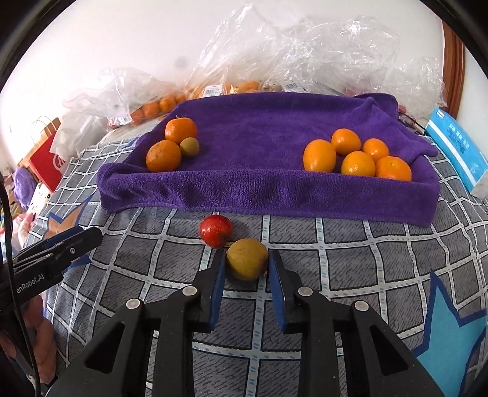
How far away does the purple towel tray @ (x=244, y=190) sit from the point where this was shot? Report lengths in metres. 0.136 m
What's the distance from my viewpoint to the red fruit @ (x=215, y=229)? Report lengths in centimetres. 12.5 cm
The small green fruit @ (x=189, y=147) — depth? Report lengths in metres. 0.200 m
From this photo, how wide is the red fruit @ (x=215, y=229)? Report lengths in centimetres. 2.3 cm
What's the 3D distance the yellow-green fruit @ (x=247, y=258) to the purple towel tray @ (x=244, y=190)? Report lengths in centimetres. 5.1 cm
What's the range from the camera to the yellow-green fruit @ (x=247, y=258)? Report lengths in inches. 4.2 in
